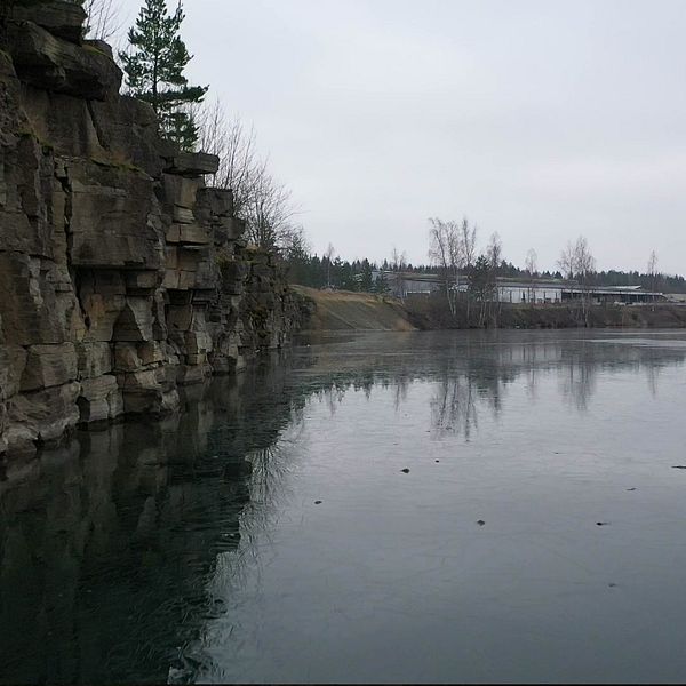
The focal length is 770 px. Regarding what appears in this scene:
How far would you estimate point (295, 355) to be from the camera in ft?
167

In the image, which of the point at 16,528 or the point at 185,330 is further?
the point at 185,330

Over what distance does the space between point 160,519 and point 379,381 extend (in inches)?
815

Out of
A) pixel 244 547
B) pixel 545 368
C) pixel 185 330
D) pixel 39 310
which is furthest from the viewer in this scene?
pixel 545 368

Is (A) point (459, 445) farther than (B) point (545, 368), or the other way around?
(B) point (545, 368)

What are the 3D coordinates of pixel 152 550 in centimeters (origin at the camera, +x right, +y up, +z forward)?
(-266, -290, 1077)

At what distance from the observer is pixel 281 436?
63.3 feet

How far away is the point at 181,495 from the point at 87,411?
6.81 meters

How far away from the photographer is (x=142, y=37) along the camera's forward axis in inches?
1532

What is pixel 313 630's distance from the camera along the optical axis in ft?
26.2

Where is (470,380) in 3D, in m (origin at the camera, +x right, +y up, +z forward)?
(5.34, -1.56, 32.28)

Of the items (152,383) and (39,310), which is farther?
(152,383)

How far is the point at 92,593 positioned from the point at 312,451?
8524mm

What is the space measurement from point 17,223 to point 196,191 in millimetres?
11657

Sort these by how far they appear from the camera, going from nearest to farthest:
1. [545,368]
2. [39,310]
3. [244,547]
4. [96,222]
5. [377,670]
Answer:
1. [377,670]
2. [244,547]
3. [39,310]
4. [96,222]
5. [545,368]

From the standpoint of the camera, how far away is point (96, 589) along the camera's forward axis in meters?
9.25

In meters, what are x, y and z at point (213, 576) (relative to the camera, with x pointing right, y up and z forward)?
(-1.62, -2.92, 9.63)

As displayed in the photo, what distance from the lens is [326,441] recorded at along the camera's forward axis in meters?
18.4

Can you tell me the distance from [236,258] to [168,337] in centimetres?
1204

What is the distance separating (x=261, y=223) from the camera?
61.9 m

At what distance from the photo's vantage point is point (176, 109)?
48.8 metres

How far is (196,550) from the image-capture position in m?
10.7

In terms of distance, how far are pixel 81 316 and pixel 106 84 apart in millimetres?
6120
